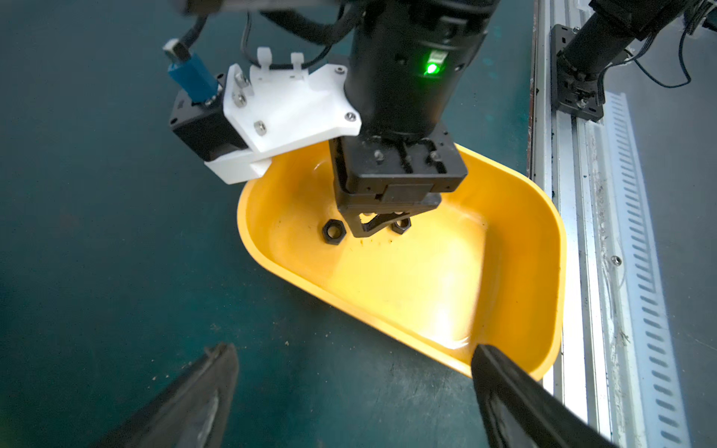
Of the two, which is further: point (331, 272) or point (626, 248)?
point (626, 248)

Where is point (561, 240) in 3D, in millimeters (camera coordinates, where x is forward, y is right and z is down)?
(196, 161, 17)

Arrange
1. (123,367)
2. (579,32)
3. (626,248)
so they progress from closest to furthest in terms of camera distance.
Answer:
(123,367), (626,248), (579,32)

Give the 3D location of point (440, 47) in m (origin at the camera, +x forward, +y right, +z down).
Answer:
(0.096, 0.033, -0.060)

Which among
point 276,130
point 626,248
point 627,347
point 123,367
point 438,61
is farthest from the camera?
point 626,248

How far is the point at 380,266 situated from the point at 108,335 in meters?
0.22

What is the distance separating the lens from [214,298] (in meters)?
0.21

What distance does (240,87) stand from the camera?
0.400 ft

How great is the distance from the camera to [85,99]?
10.82 inches

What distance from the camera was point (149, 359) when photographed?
0.625ft

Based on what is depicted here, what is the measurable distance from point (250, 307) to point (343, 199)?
0.14 meters

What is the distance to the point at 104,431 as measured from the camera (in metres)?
0.17

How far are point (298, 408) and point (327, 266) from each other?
10.3 centimetres

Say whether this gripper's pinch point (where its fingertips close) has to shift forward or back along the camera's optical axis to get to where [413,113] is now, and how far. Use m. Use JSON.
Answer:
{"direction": "forward", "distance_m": 0.024}

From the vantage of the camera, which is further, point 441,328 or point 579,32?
point 579,32

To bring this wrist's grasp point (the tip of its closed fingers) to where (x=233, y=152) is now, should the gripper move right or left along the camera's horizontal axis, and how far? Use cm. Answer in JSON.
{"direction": "left", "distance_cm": 6.4}

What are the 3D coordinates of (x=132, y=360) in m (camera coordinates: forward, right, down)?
(0.189, -0.168, 0.101)

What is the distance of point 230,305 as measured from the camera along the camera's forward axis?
21.2cm

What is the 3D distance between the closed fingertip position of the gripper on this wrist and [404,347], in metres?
0.14

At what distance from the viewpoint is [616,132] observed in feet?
1.14

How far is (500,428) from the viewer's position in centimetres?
8.2

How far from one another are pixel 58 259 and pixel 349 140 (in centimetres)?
26.9

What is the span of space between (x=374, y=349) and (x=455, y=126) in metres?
0.27

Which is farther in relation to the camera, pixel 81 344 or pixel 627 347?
pixel 627 347

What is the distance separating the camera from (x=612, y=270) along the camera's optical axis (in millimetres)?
263

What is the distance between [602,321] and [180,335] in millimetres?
380

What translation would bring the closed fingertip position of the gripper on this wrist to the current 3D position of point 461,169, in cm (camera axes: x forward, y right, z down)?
(3.4, 5.5, -7.3)
